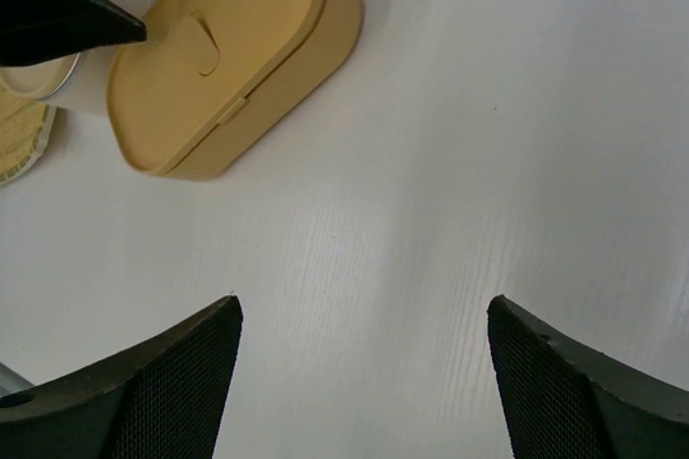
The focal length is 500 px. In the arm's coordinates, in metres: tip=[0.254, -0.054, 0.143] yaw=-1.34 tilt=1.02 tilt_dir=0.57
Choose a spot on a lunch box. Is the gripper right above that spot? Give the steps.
Lunch box: at (234, 53)
Spot straight below the gripper: (482, 295)
Offset right in the image ≈ -0.132 m
Offset up in the image ≈ 0.140 m
Image right, in the arm's axes = (cos(yaw), sin(yaw)) = (cos(-1.34), sin(-1.34)) = (0.229, -0.973)
Image up, in the arm's axes = (-sin(yaw), cos(yaw)) = (0.973, 0.229)
Move = offset right × image right + offset up × image up = -0.132 × (0.229, -0.973) + 0.140 × (0.973, 0.229) = (0.106, 0.160) m
Goal = tip + move = (0.254, -0.054) + (0.106, 0.160) = (0.360, 0.106) m
Length of the move = √(0.106² + 0.160²) = 0.192 m
Lined up (within 0.02 m)? 0.192 ≥ 0.02, so no
